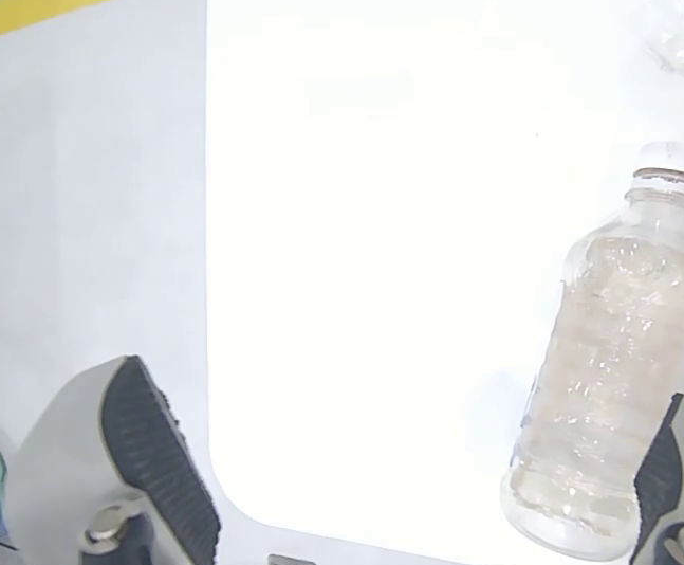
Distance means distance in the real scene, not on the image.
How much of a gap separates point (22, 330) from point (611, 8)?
1.470 metres

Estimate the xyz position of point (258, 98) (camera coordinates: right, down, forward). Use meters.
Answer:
(-0.051, -0.112, 0.344)

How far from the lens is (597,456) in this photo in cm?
18.8

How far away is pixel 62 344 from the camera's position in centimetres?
129.0

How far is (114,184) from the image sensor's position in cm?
123.3

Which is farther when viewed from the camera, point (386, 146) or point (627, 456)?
point (386, 146)

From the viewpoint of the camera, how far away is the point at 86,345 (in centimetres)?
125.4

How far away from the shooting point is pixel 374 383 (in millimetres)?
299

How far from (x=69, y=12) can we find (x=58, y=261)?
575 mm

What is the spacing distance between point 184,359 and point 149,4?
0.758 meters

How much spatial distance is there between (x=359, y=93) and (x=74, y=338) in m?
1.181

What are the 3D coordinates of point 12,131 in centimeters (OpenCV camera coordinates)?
(-81.0, -36.5, 140.1)

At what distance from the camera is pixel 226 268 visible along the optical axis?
0.350m

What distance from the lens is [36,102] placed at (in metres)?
1.365

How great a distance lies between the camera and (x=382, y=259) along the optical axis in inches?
11.86

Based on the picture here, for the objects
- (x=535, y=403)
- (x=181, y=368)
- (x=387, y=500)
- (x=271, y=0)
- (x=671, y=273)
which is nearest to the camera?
(x=671, y=273)

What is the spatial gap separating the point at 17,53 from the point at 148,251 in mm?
658

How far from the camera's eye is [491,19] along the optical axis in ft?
0.924

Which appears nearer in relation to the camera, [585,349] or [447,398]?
[585,349]

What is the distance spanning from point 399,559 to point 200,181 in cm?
85.9

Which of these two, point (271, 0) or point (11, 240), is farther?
point (11, 240)

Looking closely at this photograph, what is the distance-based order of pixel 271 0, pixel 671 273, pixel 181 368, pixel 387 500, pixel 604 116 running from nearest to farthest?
1. pixel 671 273
2. pixel 604 116
3. pixel 387 500
4. pixel 271 0
5. pixel 181 368

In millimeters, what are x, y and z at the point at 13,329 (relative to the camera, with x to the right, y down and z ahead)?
(-835, 122, 1375)
